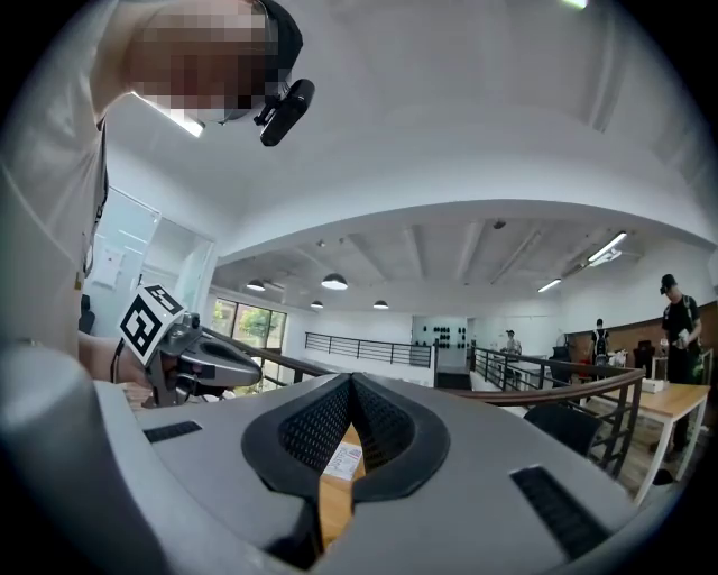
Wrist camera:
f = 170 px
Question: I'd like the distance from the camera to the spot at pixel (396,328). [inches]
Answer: 265.6

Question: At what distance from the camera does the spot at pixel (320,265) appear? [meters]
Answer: 5.504

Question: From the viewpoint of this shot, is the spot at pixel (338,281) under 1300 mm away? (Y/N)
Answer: N

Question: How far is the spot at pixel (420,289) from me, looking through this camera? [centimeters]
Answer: 654.9

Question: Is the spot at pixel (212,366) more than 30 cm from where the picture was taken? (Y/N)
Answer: N

